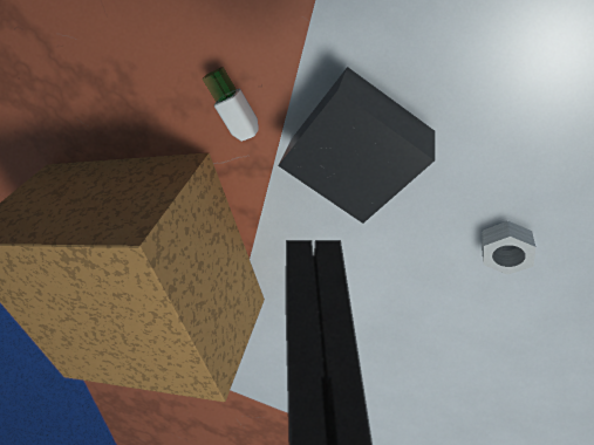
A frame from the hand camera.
the nut lateral position vs fingertips = 0.127 m to the right
the plug camera depth = 0.242 m
the box at <124, 272> forward separation from the gripper tips along the approach axis = 0.066 m
